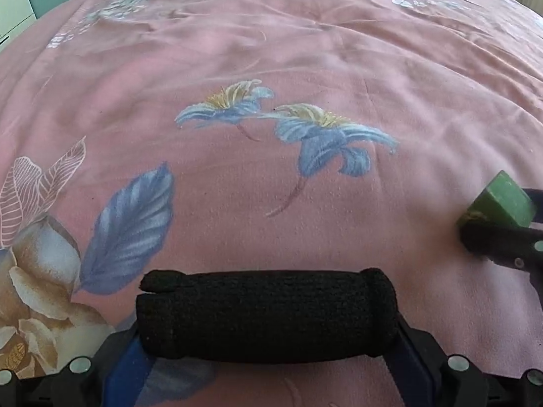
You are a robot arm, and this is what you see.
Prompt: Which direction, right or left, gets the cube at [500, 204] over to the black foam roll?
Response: left

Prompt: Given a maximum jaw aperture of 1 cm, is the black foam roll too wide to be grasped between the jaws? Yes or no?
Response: yes

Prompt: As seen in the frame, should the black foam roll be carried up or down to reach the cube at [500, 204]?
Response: up

